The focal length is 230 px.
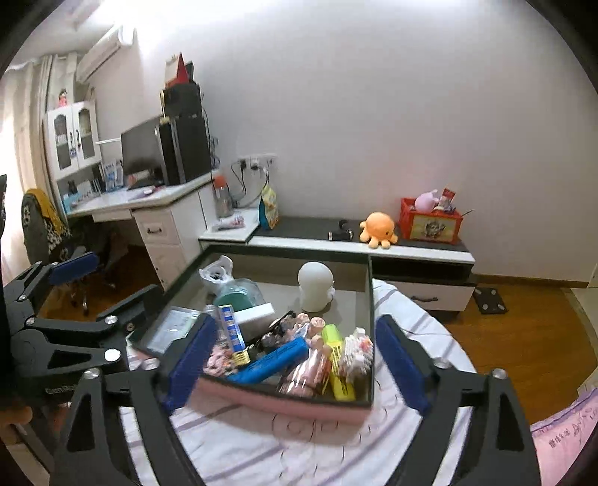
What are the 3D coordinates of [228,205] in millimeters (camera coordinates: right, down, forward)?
(-400, -310, 1353)

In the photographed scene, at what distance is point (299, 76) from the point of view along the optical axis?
37.43 inches

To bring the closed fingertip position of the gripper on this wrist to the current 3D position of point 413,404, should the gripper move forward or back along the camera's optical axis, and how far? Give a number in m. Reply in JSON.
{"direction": "back", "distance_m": 0.067}

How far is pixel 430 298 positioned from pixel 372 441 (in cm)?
105.8

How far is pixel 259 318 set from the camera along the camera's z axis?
26.3 cm

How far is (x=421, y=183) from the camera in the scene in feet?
3.619

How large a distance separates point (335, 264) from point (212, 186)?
1.138 meters

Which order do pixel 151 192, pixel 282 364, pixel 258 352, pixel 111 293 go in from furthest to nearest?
1. pixel 111 293
2. pixel 151 192
3. pixel 258 352
4. pixel 282 364

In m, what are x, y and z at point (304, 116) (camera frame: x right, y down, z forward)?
(0.053, -0.745, 1.070)

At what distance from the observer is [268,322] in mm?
266

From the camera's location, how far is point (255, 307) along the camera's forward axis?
27.6 centimetres

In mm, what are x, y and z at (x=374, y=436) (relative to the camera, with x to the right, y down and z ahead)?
(77, 174, 161)

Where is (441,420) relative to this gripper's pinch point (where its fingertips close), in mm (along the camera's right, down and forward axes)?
(41, 11, -86)

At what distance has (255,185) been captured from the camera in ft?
4.371

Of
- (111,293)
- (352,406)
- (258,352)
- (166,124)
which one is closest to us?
(352,406)

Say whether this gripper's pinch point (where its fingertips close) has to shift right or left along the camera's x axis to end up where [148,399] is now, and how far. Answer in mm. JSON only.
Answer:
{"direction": "left", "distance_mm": 48}

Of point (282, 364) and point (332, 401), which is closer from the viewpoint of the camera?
point (332, 401)

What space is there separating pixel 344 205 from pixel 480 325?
110.8 centimetres

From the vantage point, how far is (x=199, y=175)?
1178 mm

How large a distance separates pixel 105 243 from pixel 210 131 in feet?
3.948

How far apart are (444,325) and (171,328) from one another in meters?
1.298

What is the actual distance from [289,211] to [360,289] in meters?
1.106

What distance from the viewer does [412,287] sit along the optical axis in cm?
99.8

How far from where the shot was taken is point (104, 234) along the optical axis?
56.81 inches

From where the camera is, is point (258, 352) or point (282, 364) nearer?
point (282, 364)

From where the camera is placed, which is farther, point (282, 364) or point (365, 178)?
point (365, 178)

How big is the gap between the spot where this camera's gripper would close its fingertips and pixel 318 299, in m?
0.177
